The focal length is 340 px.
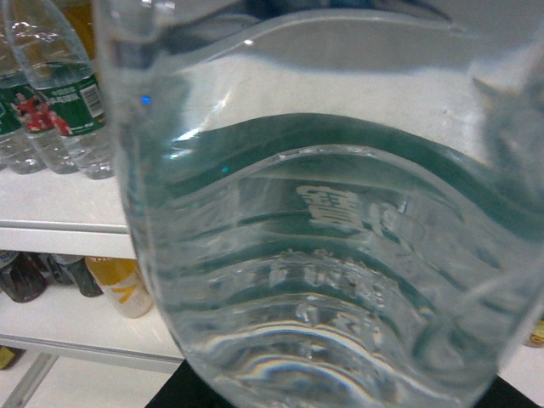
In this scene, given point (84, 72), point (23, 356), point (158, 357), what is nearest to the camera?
point (84, 72)

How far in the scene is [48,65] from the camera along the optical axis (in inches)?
13.33

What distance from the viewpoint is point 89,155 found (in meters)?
0.405

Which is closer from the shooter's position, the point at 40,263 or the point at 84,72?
the point at 84,72

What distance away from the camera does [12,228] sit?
0.376 m

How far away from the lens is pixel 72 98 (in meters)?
0.359

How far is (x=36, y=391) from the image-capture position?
0.793m

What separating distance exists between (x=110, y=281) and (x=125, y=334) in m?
0.112

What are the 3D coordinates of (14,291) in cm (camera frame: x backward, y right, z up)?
(-65.0, -50.7, -15.0)

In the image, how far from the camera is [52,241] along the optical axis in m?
0.369

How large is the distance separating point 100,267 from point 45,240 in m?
0.174

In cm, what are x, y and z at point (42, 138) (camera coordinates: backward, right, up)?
(-41.5, -29.0, 9.1)

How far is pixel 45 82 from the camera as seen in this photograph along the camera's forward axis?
346 mm

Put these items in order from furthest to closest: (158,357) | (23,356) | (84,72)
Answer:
(23,356) > (158,357) > (84,72)

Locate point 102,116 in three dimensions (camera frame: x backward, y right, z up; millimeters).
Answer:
(-390, -203, 111)

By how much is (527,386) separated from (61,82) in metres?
0.679

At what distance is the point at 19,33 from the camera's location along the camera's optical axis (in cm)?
33.0

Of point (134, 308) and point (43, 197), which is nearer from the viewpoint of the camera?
point (43, 197)

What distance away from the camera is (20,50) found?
337mm

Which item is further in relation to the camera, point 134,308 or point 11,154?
point 134,308

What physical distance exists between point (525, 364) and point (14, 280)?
86.5 centimetres

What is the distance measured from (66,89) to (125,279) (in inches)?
12.31

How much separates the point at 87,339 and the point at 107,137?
1.276 ft
